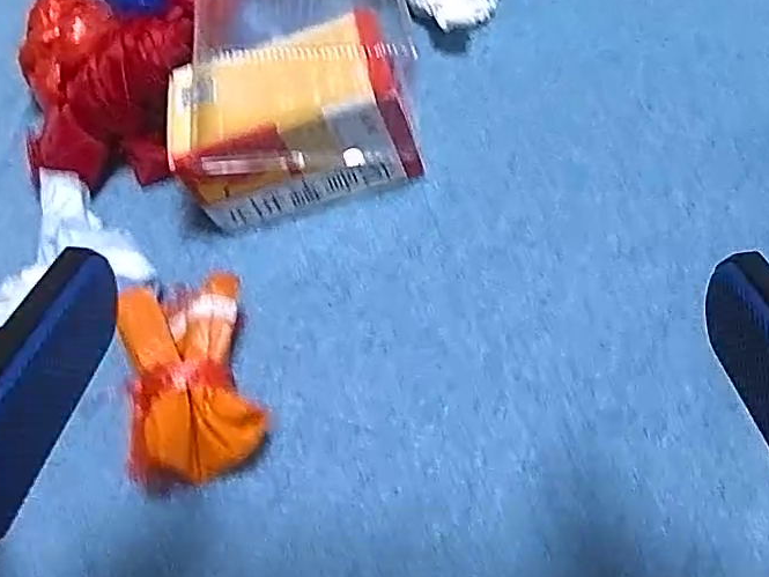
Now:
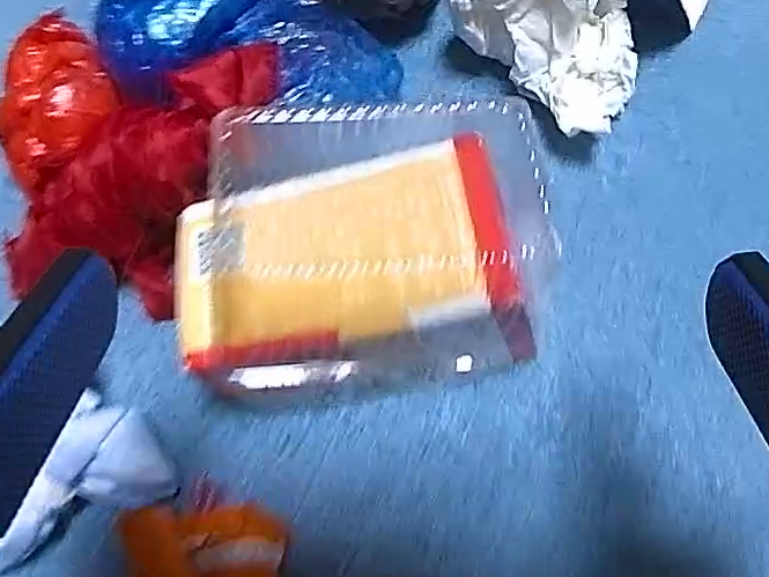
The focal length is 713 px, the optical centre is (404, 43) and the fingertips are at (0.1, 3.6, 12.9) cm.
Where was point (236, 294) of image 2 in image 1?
[208, 114]
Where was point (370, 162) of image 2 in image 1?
[299, 35]
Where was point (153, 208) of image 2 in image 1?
[148, 88]
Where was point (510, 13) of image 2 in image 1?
out of view
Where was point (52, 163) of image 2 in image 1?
[71, 68]
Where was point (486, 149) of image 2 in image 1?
[373, 15]
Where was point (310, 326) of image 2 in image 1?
[258, 127]
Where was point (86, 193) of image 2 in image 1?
[99, 81]
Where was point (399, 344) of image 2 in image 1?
[317, 135]
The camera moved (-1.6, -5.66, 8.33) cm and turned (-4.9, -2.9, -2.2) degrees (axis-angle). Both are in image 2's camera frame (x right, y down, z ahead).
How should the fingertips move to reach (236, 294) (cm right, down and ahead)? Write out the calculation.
In image 1: (208, 114)
Lens distortion: large, but it mostly cancels out here
Without the rotation = (208, 114) rotated by (4.9, 2.9, 2.2) degrees = (246, 46)
Parallax in y = 46 - 294 = -248 px
Pixels from centre = 46 - 43 = 3 px
Depth = (focal length * move down - pixels from centre * move ahead) / parallax = (713 * (-5.66) - 3 * 8.33) / (-248) = (-4035.58 - 24.99) / (-248) = -4060.57 / (-248) = 16.4 cm
Right of the camera ~ -4.1 cm
Down from the camera ~ 6.2 cm
From the fingertips = (right, down, depth) - fingertips = (-4.1, 6.2, 16.4) - (0.1, 3.6, 12.9) = (-4.2, 2.6, 3.5) cm
Would the fingertips close on that exact spot? no
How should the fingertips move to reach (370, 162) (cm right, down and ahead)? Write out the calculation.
In image 1: (299, 35)
Lens distortion: small
Without the rotation = (299, 35) rotated by (4.9, 2.9, 2.2) degrees = (337, -29)
Parallax in y = -29 - 162 = -191 px
Pixels from centre = -29 - 43 = -72 px
Depth = (focal length * move down - pixels from centre * move ahead) / parallax = (713 * (-5.66) - (-72) * 8.33) / (-191) = (-4035.58 - (-599.76)) / (-191) = -3435.82 / (-191) = 18.0 cm
Right of the camera = (x - centre x) * depth / focal length = (370 - 404) * 18.0 / 713 = -0.9 cm
Down from the camera = (y - centre y) * depth / focal length = (162 - 43) * 18.0 / 713 = 3.0 cm
From the fingertips = (right, down, depth) - fingertips = (-0.9, 3.0, 18.0) - (0.1, 3.6, 12.9) = (-1.0, -0.6, 5.1) cm
Would the fingertips close on that exact spot? no
